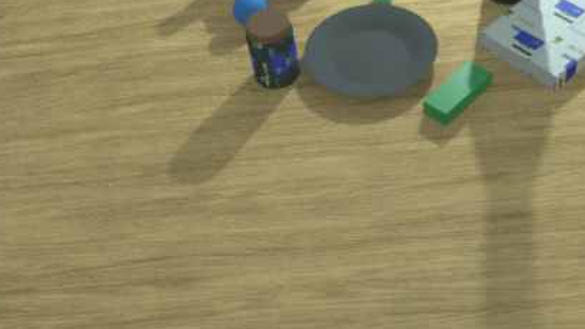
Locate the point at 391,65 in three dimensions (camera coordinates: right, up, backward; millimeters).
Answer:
(148, 150, -1347)

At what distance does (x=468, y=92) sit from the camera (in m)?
1.26

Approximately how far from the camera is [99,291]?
1.16m

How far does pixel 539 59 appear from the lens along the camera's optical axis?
1.28m

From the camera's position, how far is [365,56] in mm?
1366

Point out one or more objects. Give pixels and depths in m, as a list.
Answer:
- ball (246, 6): 1.407 m

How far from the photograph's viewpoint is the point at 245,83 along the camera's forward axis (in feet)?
4.49

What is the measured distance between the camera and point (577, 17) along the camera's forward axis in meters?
1.32

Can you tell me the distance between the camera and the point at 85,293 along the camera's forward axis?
116.3cm

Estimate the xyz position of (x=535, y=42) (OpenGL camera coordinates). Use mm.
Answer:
(350, 177, -1305)

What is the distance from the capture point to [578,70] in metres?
1.29

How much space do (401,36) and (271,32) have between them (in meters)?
0.23
